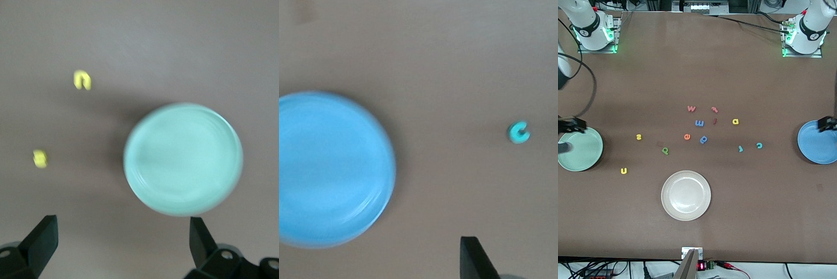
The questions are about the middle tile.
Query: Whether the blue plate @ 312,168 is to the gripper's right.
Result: nope
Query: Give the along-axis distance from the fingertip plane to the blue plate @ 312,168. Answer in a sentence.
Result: Along where the gripper points, the separation between its tips and the blue plate @ 312,168 is 25.6 cm.
